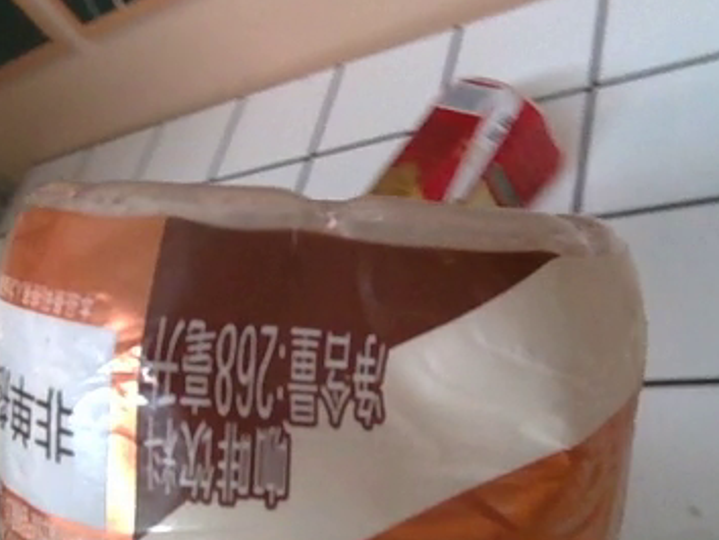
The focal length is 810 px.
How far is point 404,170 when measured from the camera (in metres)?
0.43

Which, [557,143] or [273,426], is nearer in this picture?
[273,426]

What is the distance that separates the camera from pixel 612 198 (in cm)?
44.2

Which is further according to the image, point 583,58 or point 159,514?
point 583,58

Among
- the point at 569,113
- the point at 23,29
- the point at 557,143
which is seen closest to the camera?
the point at 557,143

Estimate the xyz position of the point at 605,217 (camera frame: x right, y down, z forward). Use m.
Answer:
(0.125, -0.026, 0.437)

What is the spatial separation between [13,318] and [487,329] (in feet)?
0.12

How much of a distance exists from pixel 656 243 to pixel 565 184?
70 millimetres

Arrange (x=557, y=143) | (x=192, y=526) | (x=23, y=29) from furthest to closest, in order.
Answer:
1. (x=23, y=29)
2. (x=557, y=143)
3. (x=192, y=526)

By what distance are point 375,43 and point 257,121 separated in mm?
112

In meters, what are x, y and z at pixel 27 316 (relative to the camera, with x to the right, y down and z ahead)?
(-0.025, 0.003, 0.059)

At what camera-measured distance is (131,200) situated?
0.06m

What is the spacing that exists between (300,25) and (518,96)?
0.872ft

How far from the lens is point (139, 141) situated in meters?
0.76

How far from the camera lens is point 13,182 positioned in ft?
2.83

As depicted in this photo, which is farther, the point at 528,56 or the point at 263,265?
the point at 528,56

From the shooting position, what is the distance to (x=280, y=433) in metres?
0.06

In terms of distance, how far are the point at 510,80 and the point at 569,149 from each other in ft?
0.28

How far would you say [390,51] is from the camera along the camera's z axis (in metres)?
0.63

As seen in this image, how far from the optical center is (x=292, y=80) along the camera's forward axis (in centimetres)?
68.2

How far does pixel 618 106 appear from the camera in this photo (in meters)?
0.48

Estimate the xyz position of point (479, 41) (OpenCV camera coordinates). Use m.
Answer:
(0.080, -0.154, 0.581)

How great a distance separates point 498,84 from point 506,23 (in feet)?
0.52
